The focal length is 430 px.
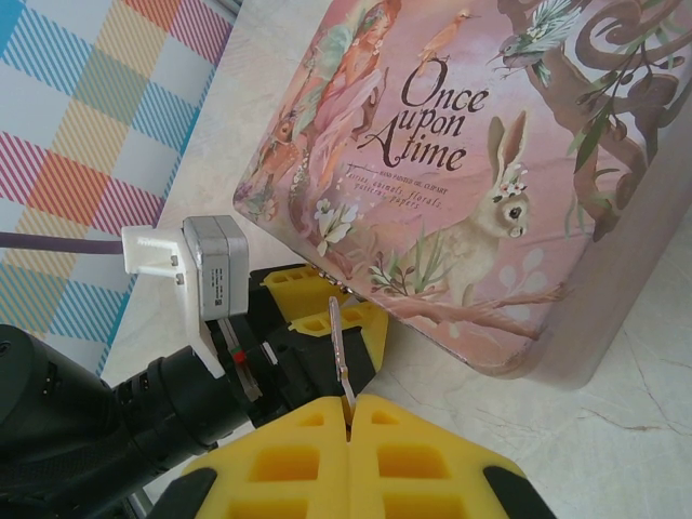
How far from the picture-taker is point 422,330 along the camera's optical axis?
0.17 meters

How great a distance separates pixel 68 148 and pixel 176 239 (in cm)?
57.2

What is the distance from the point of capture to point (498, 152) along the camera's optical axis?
17.1 centimetres

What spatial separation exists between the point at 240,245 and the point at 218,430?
109 mm

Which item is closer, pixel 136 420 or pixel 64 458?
pixel 64 458

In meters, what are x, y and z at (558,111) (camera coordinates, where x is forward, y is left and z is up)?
(0.158, -0.082, 0.056)

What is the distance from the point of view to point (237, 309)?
0.21 meters

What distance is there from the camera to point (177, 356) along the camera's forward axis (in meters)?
0.24

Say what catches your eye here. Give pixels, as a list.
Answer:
- key [341,351]

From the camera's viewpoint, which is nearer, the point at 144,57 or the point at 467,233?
the point at 467,233

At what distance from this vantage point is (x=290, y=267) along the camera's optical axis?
0.29m

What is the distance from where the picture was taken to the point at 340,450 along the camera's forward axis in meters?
0.07

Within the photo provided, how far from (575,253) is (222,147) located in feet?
1.76

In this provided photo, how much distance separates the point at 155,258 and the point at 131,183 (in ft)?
1.88

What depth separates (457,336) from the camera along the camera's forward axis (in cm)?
15.9

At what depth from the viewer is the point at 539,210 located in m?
0.15

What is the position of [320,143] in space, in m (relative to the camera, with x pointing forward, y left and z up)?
(0.263, 0.013, 0.073)

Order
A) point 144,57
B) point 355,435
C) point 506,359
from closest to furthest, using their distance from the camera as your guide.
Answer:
point 355,435, point 506,359, point 144,57
